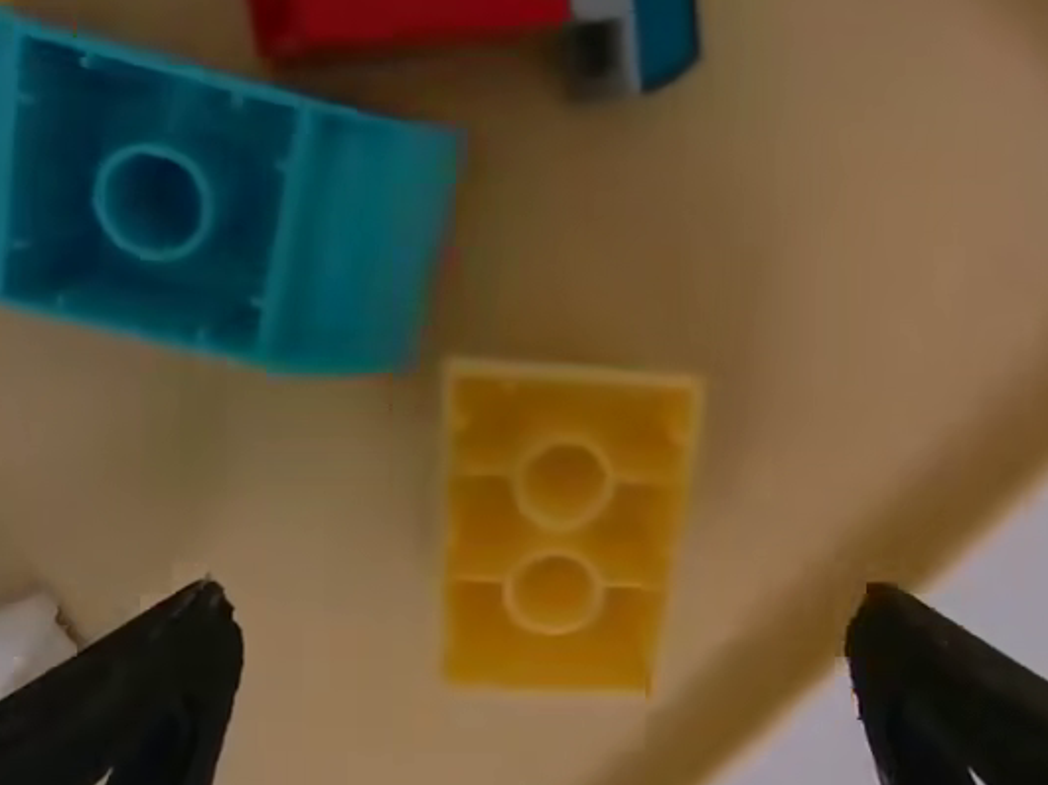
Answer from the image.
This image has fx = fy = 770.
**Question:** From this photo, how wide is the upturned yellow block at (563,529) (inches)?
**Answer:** About 1.2in.

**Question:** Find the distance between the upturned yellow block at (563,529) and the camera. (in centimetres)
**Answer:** About 10.1cm.

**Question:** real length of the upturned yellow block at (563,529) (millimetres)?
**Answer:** About 45mm.

